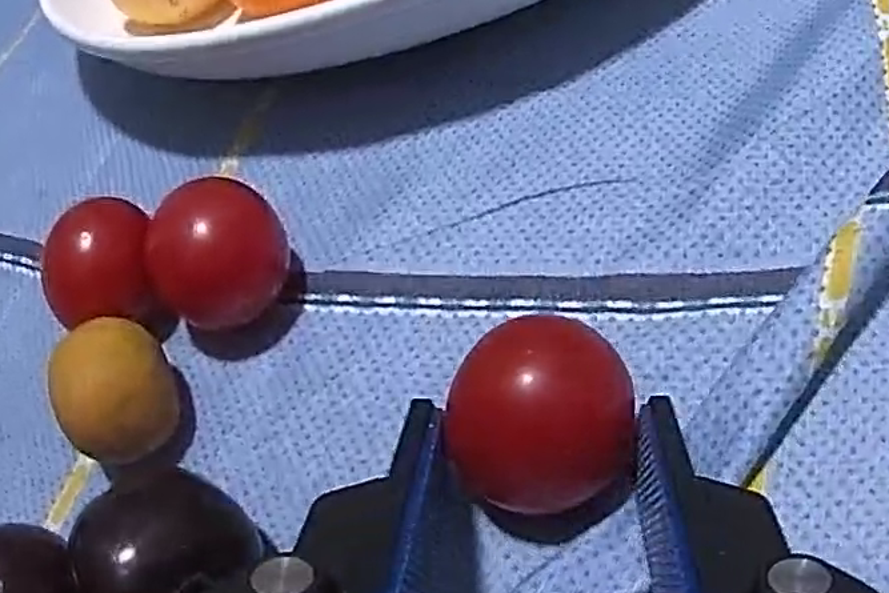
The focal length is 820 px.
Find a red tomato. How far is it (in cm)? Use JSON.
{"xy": [541, 401], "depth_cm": 10.8}
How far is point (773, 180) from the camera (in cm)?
15.4
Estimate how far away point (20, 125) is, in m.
0.234
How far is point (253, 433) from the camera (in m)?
0.146
